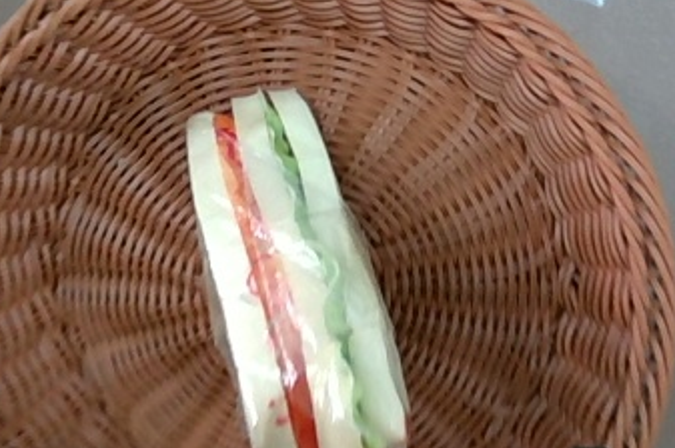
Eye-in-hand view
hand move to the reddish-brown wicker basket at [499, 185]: right by 6 cm, up by 2 cm, forward by 16 cm
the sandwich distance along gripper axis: 8 cm
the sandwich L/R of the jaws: left
